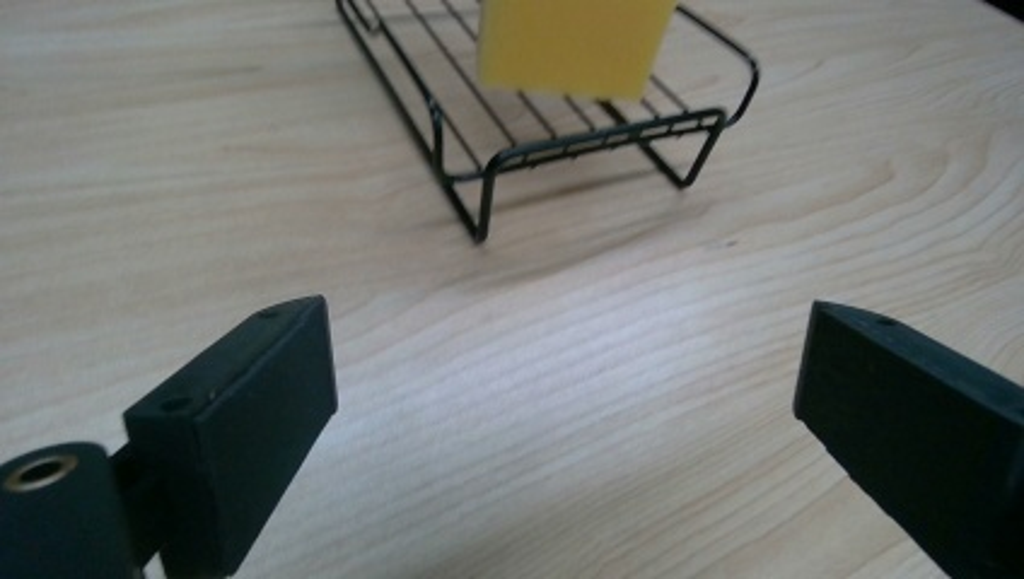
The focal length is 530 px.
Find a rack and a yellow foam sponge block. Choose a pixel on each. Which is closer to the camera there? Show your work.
Rack: at (489, 133), depth ≈ 25.1 cm
Yellow foam sponge block: at (571, 47), depth ≈ 20.1 cm
Compare the depths: 20.1 < 25.1
Answer: yellow foam sponge block
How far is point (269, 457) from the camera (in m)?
0.073
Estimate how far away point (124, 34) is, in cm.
25.4
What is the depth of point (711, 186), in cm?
25.3
